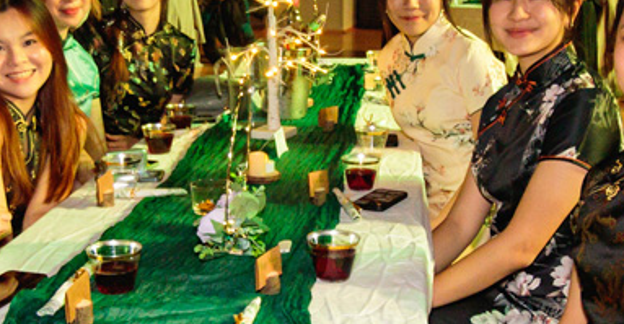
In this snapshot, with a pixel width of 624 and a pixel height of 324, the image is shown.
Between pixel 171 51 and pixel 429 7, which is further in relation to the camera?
pixel 171 51

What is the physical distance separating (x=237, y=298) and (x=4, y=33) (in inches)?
51.8

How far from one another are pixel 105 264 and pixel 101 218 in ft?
1.86

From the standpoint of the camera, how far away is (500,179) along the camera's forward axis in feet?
7.66

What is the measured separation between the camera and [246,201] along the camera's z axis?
6.77ft

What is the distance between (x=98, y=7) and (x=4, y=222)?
221 centimetres

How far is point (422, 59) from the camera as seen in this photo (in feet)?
10.5

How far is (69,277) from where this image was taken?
171 cm

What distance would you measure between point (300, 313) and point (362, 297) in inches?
7.6

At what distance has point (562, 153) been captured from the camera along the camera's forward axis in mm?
2124

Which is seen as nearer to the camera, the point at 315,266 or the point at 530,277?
the point at 315,266

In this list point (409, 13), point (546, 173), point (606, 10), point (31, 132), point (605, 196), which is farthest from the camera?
point (606, 10)

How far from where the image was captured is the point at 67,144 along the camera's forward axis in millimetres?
2655

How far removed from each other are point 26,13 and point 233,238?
109 cm

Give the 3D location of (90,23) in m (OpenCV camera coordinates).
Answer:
(-1.01, -0.63, 3.89)

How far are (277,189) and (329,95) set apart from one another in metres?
1.61

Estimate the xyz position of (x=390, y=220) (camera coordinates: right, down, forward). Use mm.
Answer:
(197, 150, 2216)

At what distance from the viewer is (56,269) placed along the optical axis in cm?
183

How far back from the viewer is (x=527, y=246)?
85.6 inches

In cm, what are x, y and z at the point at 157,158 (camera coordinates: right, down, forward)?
(-52, -1, 286)

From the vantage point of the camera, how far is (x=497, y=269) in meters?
2.21

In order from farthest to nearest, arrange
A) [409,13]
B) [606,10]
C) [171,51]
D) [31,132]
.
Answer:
[606,10] > [171,51] > [409,13] > [31,132]
